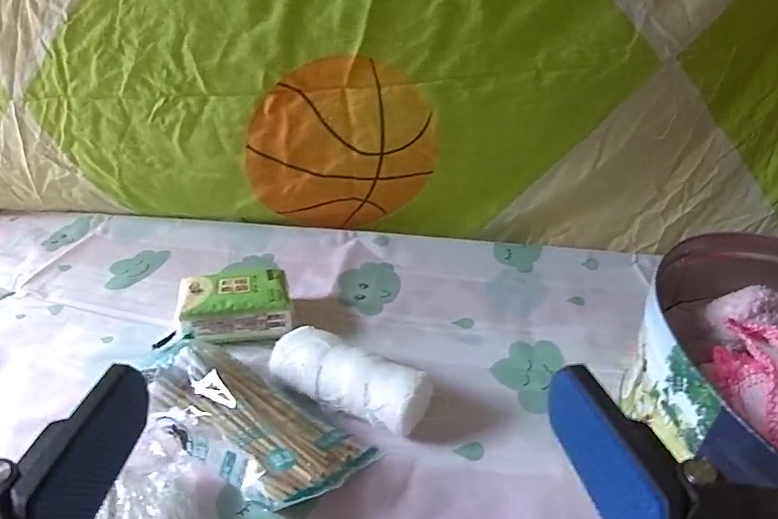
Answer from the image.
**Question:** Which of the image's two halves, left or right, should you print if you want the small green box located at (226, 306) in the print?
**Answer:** left

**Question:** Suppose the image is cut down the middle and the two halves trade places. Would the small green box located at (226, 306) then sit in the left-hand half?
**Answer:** no

